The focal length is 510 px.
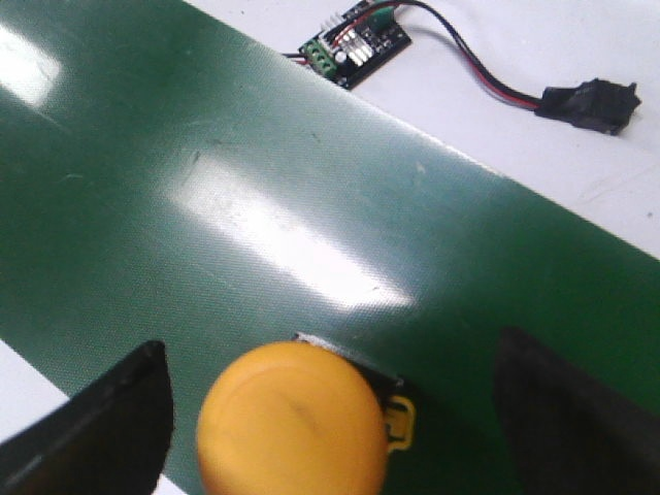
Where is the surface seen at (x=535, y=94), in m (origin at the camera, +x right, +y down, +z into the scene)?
(0.102, -0.069, 0.249)

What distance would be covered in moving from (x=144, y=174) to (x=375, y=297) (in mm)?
98

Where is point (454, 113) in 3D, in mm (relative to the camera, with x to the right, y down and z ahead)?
(63, -60, 253)

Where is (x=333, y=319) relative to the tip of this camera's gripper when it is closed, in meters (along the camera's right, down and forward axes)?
(-0.001, -0.004, 0.056)

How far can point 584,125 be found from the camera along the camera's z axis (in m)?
0.239

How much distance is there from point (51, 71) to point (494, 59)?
20.2 cm

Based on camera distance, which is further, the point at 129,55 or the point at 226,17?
the point at 226,17

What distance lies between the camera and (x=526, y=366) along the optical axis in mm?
99

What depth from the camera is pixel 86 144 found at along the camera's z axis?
0.649 feet

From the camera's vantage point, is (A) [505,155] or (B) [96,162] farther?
(A) [505,155]

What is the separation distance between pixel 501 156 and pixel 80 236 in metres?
0.188

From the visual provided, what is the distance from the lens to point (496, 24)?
26.0 cm

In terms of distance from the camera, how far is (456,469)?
0.521 ft

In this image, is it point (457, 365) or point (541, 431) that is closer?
point (541, 431)

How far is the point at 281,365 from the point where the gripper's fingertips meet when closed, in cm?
1.8

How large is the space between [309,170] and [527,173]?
0.117 meters

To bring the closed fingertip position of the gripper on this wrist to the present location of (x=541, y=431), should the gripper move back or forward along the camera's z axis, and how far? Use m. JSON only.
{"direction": "back", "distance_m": 0.022}

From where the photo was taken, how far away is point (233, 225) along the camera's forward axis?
18.4cm

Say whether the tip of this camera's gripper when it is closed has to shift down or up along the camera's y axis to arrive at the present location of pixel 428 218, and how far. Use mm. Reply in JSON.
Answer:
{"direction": "up", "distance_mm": 38}

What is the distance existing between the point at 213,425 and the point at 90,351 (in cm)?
10.2

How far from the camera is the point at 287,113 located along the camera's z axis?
0.188 m

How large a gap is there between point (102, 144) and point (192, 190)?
4.2 cm

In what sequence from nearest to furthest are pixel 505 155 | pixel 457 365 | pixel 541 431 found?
pixel 541 431, pixel 457 365, pixel 505 155

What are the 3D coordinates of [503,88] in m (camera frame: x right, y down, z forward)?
(0.085, -0.071, 0.245)

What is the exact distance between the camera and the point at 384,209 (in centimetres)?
17.7

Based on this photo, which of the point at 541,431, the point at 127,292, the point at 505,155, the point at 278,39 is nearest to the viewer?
the point at 541,431

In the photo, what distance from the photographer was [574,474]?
0.084 m
